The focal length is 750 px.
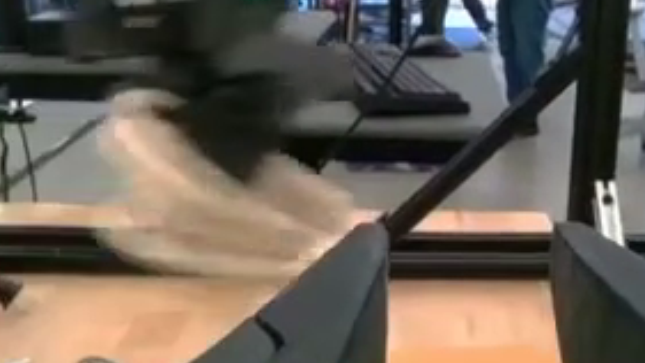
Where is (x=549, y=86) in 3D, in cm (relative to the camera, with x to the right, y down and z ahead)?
(22.3, -9.3, 70.6)

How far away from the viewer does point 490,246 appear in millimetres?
832

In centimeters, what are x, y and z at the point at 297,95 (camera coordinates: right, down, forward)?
(-1.1, -4.0, 34.7)

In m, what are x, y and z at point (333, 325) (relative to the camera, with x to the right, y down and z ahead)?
(0.001, 0.014, 0.075)

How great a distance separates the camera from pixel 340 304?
0.080 meters

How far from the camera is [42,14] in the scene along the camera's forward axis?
1136 mm

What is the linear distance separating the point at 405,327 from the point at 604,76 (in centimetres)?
30.6

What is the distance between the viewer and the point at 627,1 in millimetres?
671

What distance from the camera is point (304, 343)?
71 millimetres

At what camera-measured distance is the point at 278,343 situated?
2.82 inches

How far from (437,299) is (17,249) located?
450mm

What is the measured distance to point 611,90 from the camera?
2.298 ft

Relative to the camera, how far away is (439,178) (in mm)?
761

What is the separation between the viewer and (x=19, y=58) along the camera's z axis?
1.153 metres

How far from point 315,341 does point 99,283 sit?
29.70 inches
